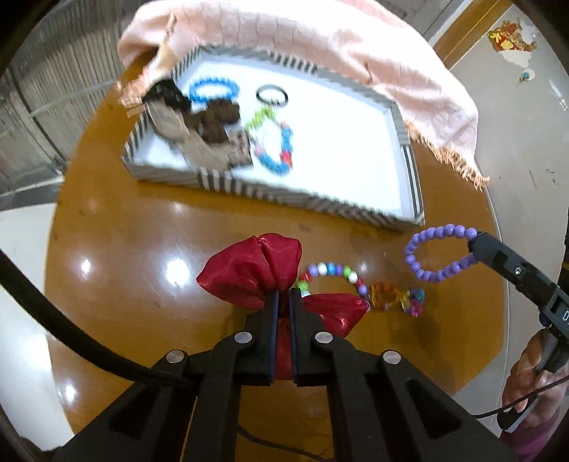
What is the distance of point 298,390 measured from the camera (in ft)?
0.565

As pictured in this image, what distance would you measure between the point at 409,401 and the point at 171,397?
0.072m

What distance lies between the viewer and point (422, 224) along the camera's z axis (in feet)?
0.727

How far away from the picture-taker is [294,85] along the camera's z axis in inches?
10.51

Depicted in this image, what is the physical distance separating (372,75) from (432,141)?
0.180 m

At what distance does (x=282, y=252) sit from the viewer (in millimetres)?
123

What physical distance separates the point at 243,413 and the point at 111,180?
0.270 metres

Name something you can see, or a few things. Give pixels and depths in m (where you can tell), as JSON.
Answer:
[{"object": "green-and-blue bead string", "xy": [277, 142]}, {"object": "black ring", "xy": [272, 95]}, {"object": "multicolour bead bracelet", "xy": [343, 272]}, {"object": "purple bead bracelet", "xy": [439, 254]}, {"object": "striped-rim tray", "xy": [320, 204], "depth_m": 0.206}, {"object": "red satin bow", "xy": [263, 274], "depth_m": 0.119}]

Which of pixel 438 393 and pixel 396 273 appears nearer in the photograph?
pixel 438 393

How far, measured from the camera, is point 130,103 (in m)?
0.200

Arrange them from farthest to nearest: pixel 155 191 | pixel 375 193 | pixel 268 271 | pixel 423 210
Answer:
1. pixel 375 193
2. pixel 423 210
3. pixel 155 191
4. pixel 268 271

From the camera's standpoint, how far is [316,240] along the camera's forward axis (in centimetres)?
21.7

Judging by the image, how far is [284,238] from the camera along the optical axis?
127mm

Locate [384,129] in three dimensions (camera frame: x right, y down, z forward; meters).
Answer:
(0.161, -0.177, 0.297)

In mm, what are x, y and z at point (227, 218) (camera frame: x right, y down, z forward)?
(-54, -19, 199)

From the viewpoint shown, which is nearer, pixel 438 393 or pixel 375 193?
pixel 438 393

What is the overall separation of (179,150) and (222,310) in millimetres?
167

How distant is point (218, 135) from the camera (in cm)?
19.1
